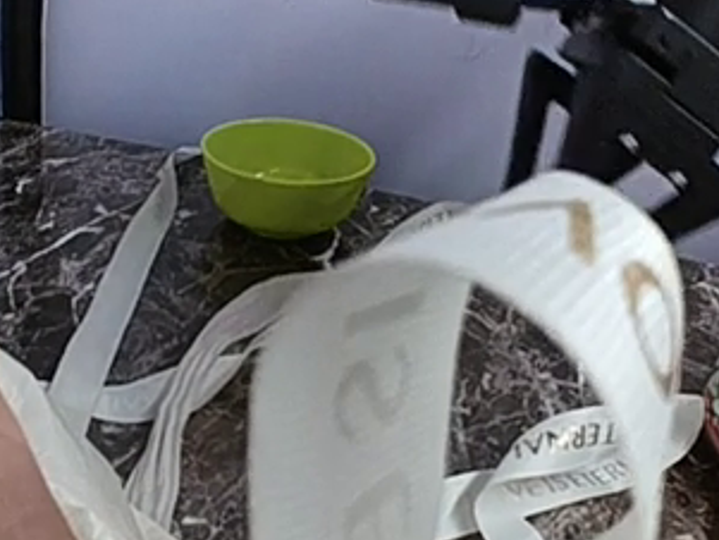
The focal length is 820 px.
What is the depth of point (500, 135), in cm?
65.8
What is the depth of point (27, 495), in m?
0.101
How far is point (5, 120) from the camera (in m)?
0.661
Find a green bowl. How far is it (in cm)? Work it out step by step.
Position in the image: (256, 187)
Edge pixels: (209, 179), (369, 179)
Size in pixels = 369 − 209 = 160 px
True size ≈ 9.8 cm
Depth = focal length × true size / size in pixels = 820 × 9.8 / 160 = 50.2 cm
